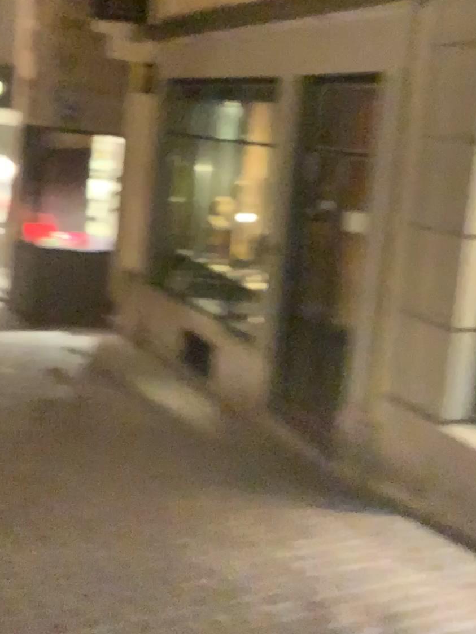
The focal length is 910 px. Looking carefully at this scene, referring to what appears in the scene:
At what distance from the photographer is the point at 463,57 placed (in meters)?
4.50

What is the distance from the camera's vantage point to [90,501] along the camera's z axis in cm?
472

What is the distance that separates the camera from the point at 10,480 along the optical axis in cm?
495

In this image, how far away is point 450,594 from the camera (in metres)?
3.92

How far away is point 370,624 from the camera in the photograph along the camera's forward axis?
3.62 m

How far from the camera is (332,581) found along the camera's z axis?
13.0 ft

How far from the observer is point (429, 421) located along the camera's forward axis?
4.79m

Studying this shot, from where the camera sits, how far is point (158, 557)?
4.12 metres
